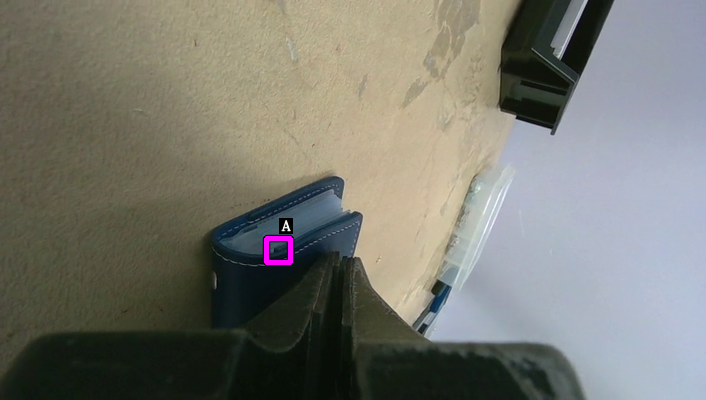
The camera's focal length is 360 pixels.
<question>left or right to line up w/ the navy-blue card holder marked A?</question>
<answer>left</answer>
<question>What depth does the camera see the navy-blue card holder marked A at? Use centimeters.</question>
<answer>12.2 cm</answer>
